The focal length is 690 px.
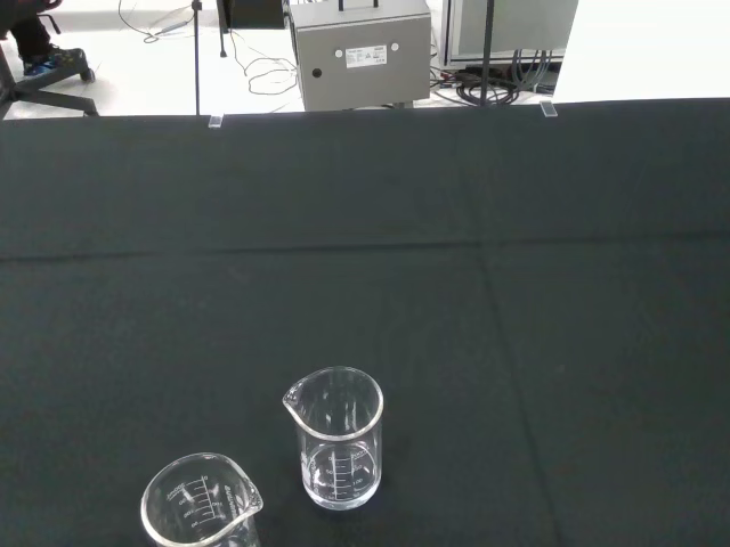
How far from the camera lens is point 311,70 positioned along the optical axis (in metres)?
2.093

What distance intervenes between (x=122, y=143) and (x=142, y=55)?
1.977 metres

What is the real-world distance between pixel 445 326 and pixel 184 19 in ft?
8.978

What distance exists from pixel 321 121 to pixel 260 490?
61.9 cm

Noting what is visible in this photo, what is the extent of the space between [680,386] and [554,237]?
0.236 meters

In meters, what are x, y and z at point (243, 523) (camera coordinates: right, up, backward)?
(-0.080, -0.160, -0.451)

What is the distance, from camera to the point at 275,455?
0.586m

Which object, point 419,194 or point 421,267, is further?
point 419,194

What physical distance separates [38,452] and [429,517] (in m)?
0.330

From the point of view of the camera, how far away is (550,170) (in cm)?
92.7

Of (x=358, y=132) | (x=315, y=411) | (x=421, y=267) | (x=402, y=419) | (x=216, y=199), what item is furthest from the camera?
(x=358, y=132)

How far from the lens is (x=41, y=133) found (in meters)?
1.006

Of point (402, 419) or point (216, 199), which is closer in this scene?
point (402, 419)

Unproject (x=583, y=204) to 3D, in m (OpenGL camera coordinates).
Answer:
(0.266, 0.087, -0.865)

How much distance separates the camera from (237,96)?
8.185ft

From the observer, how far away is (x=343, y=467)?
20.07 inches

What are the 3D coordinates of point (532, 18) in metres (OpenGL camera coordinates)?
(0.530, 0.831, -2.275)

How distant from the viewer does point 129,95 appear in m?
2.511

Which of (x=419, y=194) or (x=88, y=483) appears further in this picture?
(x=419, y=194)

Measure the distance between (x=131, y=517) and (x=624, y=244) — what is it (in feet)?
1.928

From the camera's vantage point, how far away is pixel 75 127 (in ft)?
3.345

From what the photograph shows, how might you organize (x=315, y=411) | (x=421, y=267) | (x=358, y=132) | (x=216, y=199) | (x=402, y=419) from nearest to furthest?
1. (x=315, y=411)
2. (x=402, y=419)
3. (x=421, y=267)
4. (x=216, y=199)
5. (x=358, y=132)

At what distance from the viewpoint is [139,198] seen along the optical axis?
880 mm
